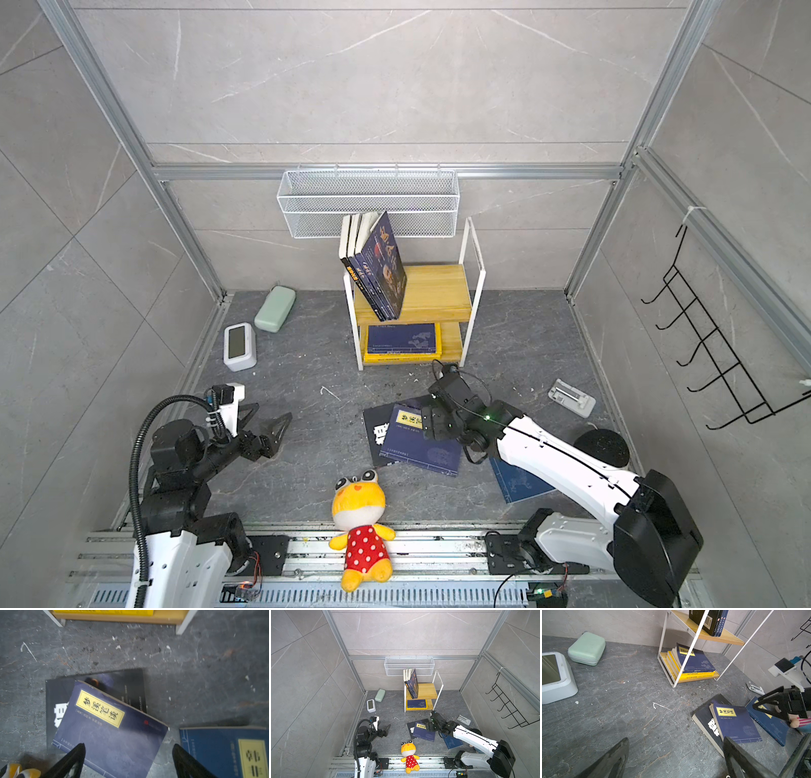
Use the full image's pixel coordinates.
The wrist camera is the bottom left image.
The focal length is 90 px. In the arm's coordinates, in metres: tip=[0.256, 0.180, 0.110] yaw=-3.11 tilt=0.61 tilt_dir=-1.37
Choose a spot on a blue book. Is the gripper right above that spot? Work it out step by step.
Blue book: at (211, 748)
Spot straight below the gripper: (132, 729)
Gap right in the image ~ 0.138 m
Gap up in the image ~ -0.028 m
Image right, in the arm's axes = (cos(yaw), sin(yaw)) = (cos(-3.11), sin(-3.11)) = (-1.000, -0.032)
Image up, in the arm's axes = (-sin(yaw), cos(yaw)) = (0.032, -1.000)
Move = gap right * image right + gap up * image up = 0.138 * (-1.000, -0.032) + (-0.028) * (0.032, -1.000) = (-0.139, 0.024) m
New position = tip + move = (0.256, 0.180) + (-0.139, 0.024) = (0.117, 0.204) m
Distance to move = sqrt((-0.139)**2 + 0.024**2) = 0.141 m
Lined up (within 0.02 m)? 0.141 >= 0.02, so no
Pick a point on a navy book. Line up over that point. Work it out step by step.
Navy book: at (110, 733)
Spot straight below the gripper: (132, 729)
Gap right in the image ~ -0.040 m
Gap up in the image ~ -0.007 m
Image right, in the arm's axes = (cos(yaw), sin(yaw)) = (cos(-3.11), sin(-3.11)) = (-1.000, -0.032)
Image up, in the arm's axes = (-sin(yaw), cos(yaw)) = (0.032, -1.000)
Move = gap right * image right + gap up * image up = -0.040 * (-1.000, -0.032) + (-0.007) * (0.032, -1.000) = (0.040, 0.008) m
New position = tip + move = (0.256, 0.180) + (0.040, 0.008) = (0.296, 0.188) m
Distance to move = sqrt(0.040**2 + 0.008**2) = 0.041 m
Lined up to begin with (within 0.02 m)? 0.041 >= 0.02, so no
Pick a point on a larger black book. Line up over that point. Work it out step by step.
Larger black book: at (58, 691)
Spot straight below the gripper: (132, 729)
Gap right in the image ~ -0.158 m
Gap up in the image ~ 0.071 m
Image right, in the arm's axes = (cos(yaw), sin(yaw)) = (cos(-3.11), sin(-3.11)) = (-1.000, -0.032)
Image up, in the arm's axes = (-sin(yaw), cos(yaw)) = (0.032, -1.000)
Move = gap right * image right + gap up * image up = -0.158 * (-1.000, -0.032) + 0.071 * (0.032, -1.000) = (0.160, -0.066) m
New position = tip + move = (0.256, 0.180) + (0.160, -0.066) = (0.416, 0.114) m
Distance to move = sqrt(0.160**2 + (-0.066)**2) = 0.173 m
Lined up to begin with (within 0.02 m)? 0.173 >= 0.02, so no
